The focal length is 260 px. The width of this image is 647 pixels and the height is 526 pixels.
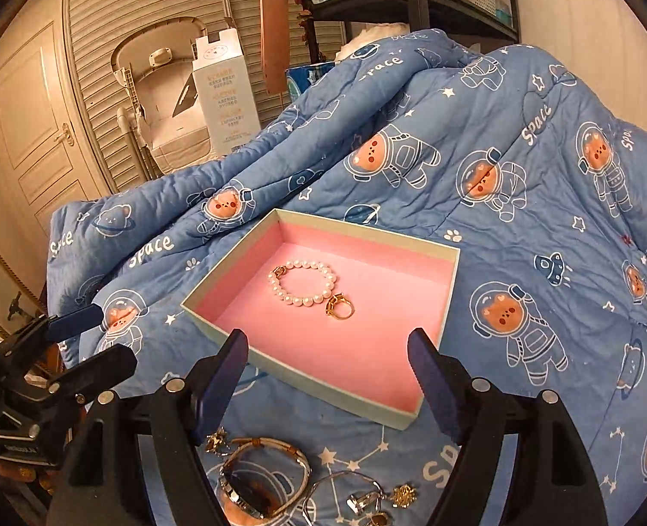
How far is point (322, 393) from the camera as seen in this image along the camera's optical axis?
6.29 inches

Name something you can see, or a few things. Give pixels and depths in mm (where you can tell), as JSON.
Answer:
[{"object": "pearl bracelet", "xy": [303, 282]}, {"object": "watch", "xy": [253, 487]}, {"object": "gold ring", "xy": [341, 308]}, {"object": "tall white carton", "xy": [225, 95], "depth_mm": 447}, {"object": "blue space-bear quilt", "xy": [520, 225], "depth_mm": 261}, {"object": "pale green box", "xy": [323, 386], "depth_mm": 146}]

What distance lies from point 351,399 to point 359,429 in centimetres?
4.3

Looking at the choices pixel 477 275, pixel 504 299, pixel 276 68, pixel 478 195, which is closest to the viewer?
pixel 504 299

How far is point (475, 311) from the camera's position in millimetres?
215

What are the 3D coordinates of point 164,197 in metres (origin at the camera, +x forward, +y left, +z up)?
(0.292, 0.207, 0.085)

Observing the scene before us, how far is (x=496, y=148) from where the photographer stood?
0.25m

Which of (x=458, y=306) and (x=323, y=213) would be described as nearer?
(x=458, y=306)

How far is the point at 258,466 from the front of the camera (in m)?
0.14

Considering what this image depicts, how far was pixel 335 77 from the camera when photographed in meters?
0.36

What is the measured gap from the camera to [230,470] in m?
0.14

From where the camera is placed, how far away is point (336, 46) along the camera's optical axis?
1320mm

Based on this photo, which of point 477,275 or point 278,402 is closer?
point 278,402

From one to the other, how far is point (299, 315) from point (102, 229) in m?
0.27

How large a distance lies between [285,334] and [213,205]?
0.20m

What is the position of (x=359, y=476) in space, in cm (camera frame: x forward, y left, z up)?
(13.4, -2.4, -14.4)

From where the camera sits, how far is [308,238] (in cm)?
29.5

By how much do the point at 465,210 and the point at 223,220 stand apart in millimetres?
306
